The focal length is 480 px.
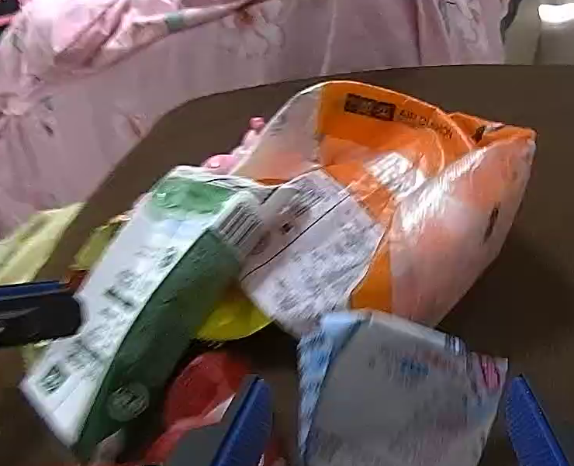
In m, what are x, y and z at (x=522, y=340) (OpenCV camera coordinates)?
(0.092, 0.043, 0.170)

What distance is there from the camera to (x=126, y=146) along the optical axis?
808 millimetres

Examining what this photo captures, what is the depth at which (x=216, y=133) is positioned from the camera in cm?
41.2

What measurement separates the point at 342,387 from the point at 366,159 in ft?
0.442

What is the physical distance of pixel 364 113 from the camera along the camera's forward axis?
0.240m

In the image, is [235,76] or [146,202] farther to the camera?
[235,76]

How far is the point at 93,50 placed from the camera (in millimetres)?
675

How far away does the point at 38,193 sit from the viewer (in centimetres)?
114.2

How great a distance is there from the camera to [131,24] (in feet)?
2.053

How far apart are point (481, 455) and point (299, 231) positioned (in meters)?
0.122

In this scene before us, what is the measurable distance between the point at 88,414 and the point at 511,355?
0.170 meters

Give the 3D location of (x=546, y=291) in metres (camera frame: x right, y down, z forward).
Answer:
(0.111, 0.025, 0.184)

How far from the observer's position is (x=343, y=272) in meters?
0.193

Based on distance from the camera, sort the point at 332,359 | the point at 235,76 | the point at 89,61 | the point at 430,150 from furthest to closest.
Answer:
the point at 89,61 > the point at 235,76 > the point at 430,150 > the point at 332,359

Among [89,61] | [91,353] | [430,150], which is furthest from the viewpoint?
[89,61]

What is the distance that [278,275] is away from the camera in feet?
0.678

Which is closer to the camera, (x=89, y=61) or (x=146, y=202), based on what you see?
(x=146, y=202)

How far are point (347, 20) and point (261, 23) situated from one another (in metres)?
0.106

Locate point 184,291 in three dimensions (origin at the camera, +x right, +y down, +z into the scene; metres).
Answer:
(-0.043, 0.024, 0.196)

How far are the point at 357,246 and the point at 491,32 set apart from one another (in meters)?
0.599

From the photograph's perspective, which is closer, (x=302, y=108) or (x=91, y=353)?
(x=91, y=353)

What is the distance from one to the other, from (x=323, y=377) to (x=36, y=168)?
1.143m

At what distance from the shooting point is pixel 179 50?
0.607 metres
